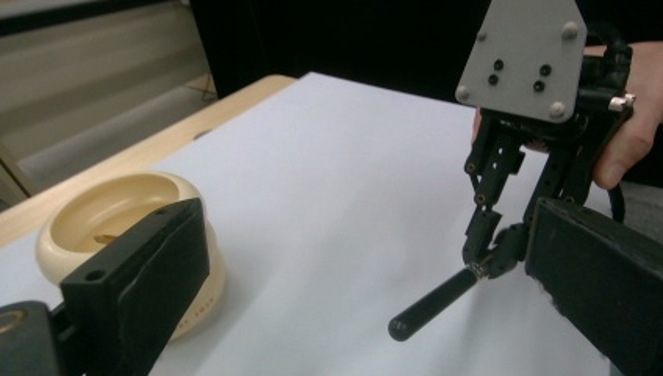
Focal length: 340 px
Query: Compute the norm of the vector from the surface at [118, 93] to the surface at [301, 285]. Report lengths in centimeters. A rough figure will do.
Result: 150 cm
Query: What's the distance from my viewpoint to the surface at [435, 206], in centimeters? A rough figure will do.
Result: 36 cm
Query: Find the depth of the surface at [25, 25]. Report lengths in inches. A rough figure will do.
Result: 32 in
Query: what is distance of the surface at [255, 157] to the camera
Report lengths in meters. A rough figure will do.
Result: 0.44 m
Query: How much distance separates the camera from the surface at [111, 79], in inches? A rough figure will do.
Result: 54 in
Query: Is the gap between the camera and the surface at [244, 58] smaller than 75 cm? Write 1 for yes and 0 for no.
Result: 0
